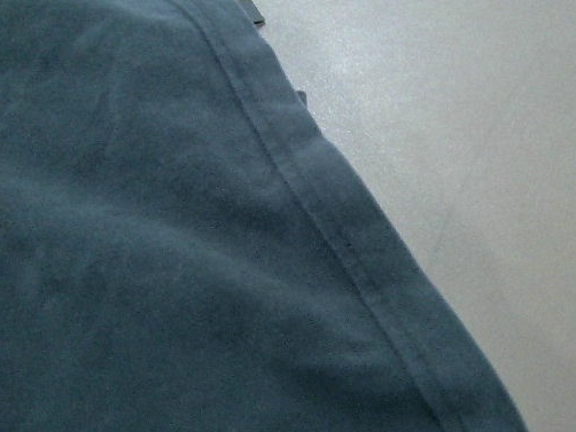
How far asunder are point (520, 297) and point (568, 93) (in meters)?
0.09

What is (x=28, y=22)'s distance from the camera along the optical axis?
22.2 cm

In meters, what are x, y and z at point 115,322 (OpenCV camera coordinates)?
(-0.057, 0.035, 0.177)

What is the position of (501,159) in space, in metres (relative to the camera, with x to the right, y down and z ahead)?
(0.086, -0.022, 0.210)

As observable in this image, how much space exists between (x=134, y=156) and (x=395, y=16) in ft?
0.45

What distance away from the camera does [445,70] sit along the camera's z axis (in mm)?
231

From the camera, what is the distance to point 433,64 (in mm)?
232

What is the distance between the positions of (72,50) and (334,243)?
0.435ft

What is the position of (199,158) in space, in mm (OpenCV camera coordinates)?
(-32, -21, 195)

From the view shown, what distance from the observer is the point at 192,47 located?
212mm

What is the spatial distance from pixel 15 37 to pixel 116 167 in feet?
0.25

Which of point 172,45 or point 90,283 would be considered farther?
point 172,45

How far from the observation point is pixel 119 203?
7.56 inches

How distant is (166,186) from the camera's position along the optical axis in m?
0.19

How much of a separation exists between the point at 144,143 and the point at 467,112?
131mm

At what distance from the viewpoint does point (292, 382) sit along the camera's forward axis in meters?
0.16

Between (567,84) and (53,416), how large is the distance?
0.762 ft

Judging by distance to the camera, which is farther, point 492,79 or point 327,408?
point 492,79

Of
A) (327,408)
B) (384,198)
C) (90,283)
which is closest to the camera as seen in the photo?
(327,408)

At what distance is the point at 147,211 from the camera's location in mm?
189

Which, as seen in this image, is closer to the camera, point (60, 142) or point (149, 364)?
point (149, 364)

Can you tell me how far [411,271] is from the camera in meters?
0.17

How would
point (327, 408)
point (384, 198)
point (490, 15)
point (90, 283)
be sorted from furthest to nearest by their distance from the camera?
point (490, 15)
point (384, 198)
point (90, 283)
point (327, 408)
